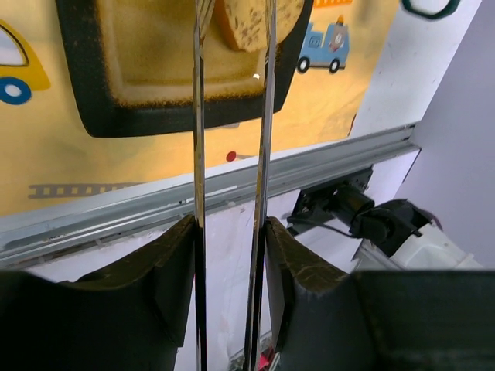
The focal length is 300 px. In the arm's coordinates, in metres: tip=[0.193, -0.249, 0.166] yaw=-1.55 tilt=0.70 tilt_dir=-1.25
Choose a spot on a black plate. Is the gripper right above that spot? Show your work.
Black plate: pixel (107, 119)
Where the gripper would land: (127, 124)
Error right in the image ~ -0.013 m
Error up in the image ~ 0.008 m
Image right, in the arm's axes = (cos(yaw), sin(yaw)) = (cos(-1.55), sin(-1.55)) = (0.021, -1.000)
Image up, in the arm's axes = (-sin(yaw), cos(yaw)) = (1.000, 0.021)
Move = error right * image right + error up * image up = -0.013 * (0.021, -1.000) + 0.008 * (1.000, 0.021) = (0.008, 0.013) m
New position = tip + move = (0.193, -0.249) + (0.008, 0.013) = (0.201, -0.236) m
Length of the move = sqrt(0.008**2 + 0.013**2) = 0.015 m
Lined up (within 0.02 m)? 0.015 < 0.02, so yes
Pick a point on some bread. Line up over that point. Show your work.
Bread: pixel (240, 18)
Where the gripper would land: (127, 124)
Error right in the image ~ 0.097 m
Error up in the image ~ 0.062 m
Image right, in the arm's axes = (cos(yaw), sin(yaw)) = (cos(-1.55), sin(-1.55)) = (0.021, -1.000)
Image up, in the arm's axes = (-sin(yaw), cos(yaw)) = (1.000, 0.021)
Move = error right * image right + error up * image up = 0.097 * (0.021, -1.000) + 0.062 * (1.000, 0.021) = (0.064, -0.096) m
New position = tip + move = (0.193, -0.249) + (0.064, -0.096) = (0.257, -0.345) m
Length of the move = sqrt(0.064**2 + (-0.096)**2) = 0.115 m
Lined up before moving (within 0.02 m)? 0.115 >= 0.02, so no
